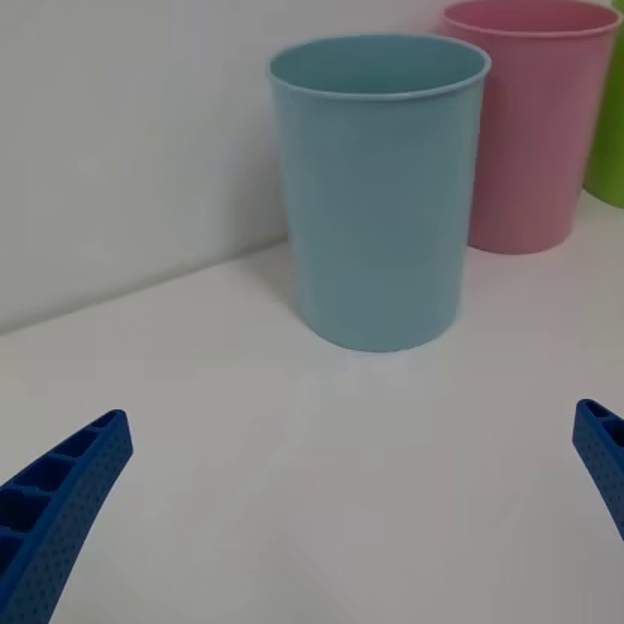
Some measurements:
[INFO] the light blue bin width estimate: 14 cm
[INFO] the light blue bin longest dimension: 27 cm
